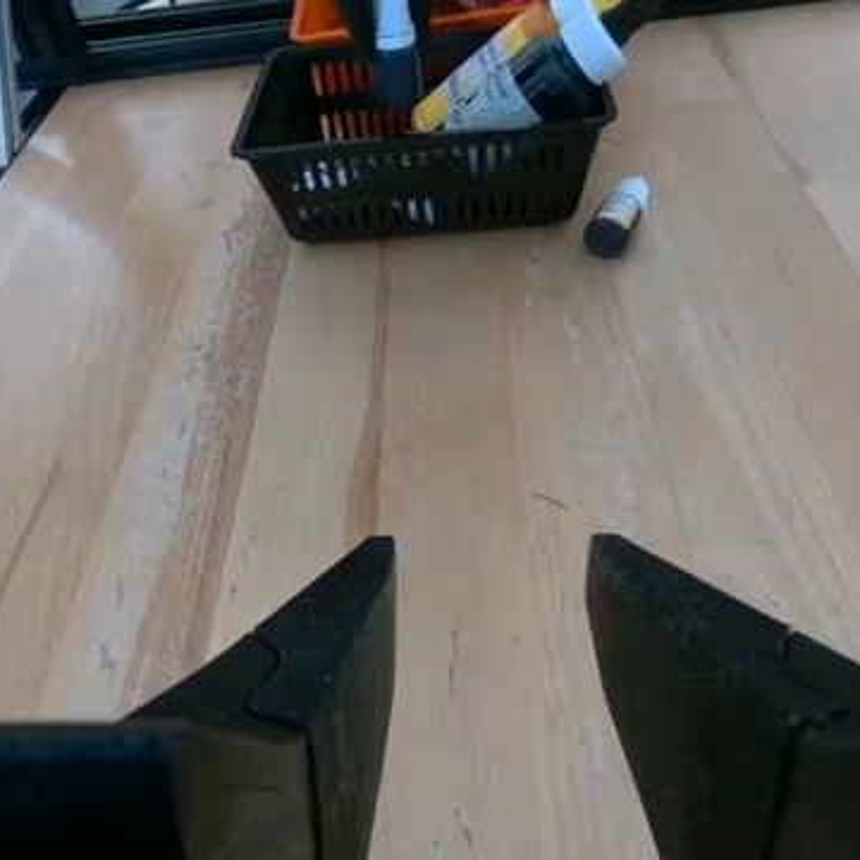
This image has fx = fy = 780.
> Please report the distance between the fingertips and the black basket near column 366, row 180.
250 mm.
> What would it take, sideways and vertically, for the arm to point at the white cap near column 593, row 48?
Right by 57 mm, then up by 89 mm.
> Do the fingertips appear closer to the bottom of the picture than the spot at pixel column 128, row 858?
No.
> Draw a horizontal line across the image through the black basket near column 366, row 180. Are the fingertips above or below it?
Below.
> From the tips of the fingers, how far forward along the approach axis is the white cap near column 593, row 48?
228 mm.
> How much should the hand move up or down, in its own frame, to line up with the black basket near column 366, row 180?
Up by 41 mm.
